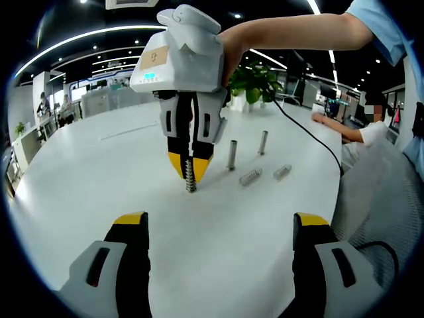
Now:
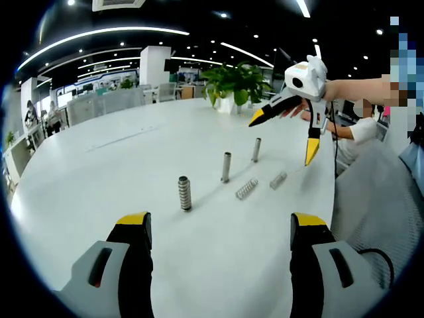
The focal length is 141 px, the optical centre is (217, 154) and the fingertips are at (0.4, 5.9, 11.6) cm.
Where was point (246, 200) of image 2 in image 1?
[249, 187]
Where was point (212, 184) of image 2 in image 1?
[218, 171]
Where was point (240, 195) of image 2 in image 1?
[244, 182]
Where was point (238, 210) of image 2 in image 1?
[241, 197]
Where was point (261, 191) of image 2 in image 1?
[264, 180]
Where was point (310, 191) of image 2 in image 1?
[313, 184]
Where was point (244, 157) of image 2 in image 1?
[250, 149]
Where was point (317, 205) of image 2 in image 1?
[320, 198]
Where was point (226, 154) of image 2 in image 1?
[232, 141]
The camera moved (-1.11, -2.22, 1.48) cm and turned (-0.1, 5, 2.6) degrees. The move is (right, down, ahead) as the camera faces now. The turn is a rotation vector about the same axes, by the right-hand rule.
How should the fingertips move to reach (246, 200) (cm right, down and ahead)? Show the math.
Match in image 1: (249, 187)
Lens distortion: too large to triangulate
Depth by eye ≈ 21.7 cm
Right of the camera ≈ 4.6 cm
Down from the camera ≈ 7.5 cm
From the fingertips = (right, down, depth) - fingertips = (4.6, 7.5, 21.7) - (0.4, 5.9, 11.6) = (4.2, 1.6, 10.1) cm
Between the fingers? no
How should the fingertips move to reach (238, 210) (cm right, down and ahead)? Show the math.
Match in image 1: (241, 197)
Lens distortion: too large to triangulate
Depth by eye ≈ 19.8 cm
Right of the camera ≈ 3.0 cm
Down from the camera ≈ 8.4 cm
From the fingertips = (right, down, depth) - fingertips = (3.0, 8.4, 19.8) - (0.4, 5.9, 11.6) = (2.6, 2.5, 8.2) cm
Between the fingers? no
